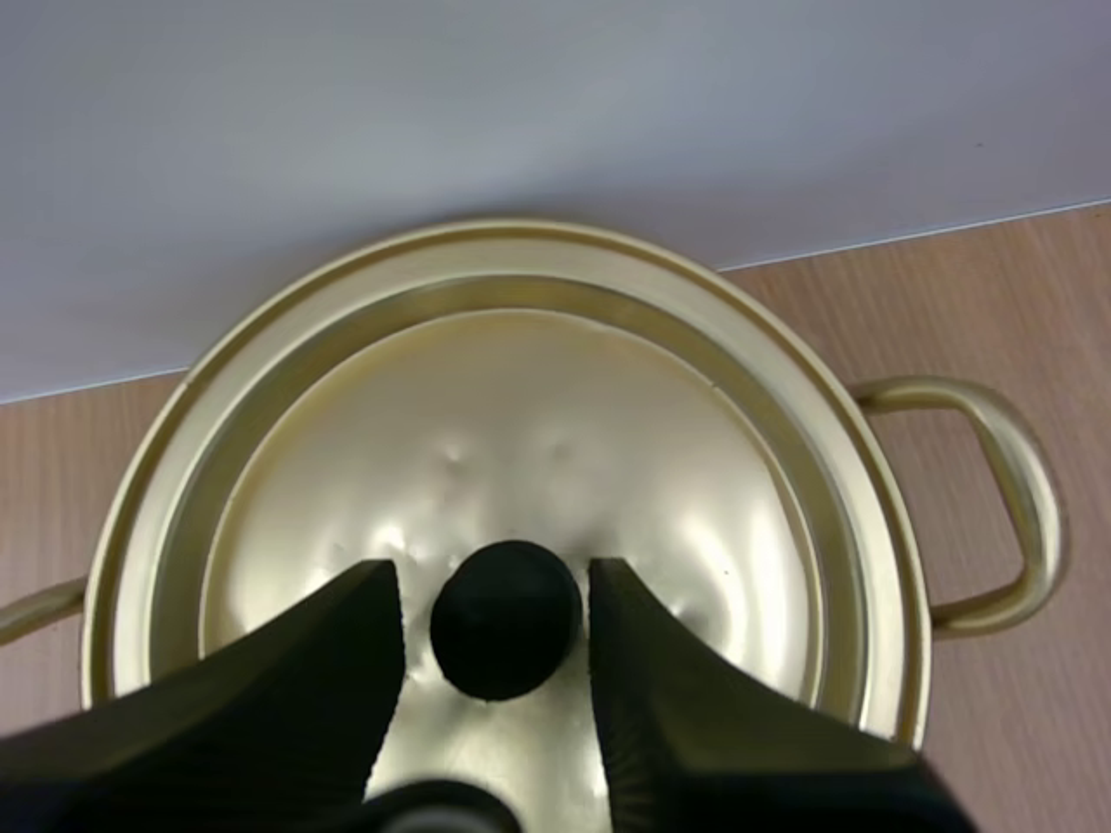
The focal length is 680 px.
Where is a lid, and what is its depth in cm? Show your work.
Location: (469, 386)
Edges: (154, 428), (924, 618)
Size in pixels = √((924 − 154)² + (618 − 428)²) = 793 px
True size ≈ 16.6 cm
Distance = focal length × true size ÷ size in pixels = 680 × 16.6 ÷ 793 = 14.2 cm
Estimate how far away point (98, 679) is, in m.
0.137
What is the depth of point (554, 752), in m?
0.133
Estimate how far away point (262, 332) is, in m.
0.148
